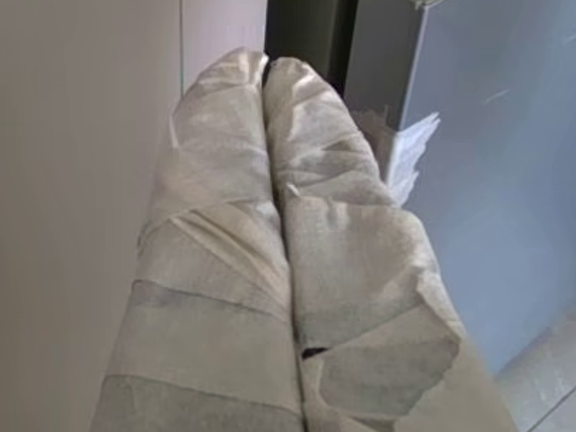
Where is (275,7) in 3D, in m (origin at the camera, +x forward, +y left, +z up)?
(0.587, 0.009, 0.134)

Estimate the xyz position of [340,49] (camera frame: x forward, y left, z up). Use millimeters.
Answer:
(589, -32, 107)

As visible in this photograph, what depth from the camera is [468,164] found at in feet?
2.31

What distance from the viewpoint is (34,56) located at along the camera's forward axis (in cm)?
43.4

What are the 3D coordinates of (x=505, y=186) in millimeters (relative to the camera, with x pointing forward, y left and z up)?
(795, -178, 26)

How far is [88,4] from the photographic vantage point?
0.44 m

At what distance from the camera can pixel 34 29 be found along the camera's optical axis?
423mm

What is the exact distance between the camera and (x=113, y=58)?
1.568ft

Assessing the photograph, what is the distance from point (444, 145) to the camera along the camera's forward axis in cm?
65.2

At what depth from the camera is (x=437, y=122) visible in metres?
0.62

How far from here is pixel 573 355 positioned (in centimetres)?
134.8

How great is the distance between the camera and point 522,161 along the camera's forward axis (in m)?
0.79
